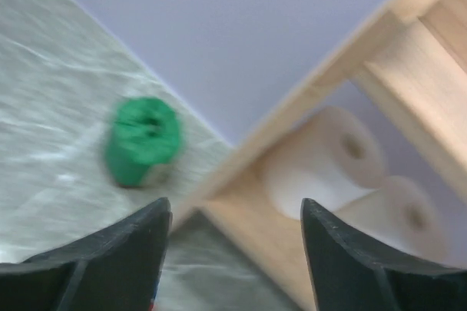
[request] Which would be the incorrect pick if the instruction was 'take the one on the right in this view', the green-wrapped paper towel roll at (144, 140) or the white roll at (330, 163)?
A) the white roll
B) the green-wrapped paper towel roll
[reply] B
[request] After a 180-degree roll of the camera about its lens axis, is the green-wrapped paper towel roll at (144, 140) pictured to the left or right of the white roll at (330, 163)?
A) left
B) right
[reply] B
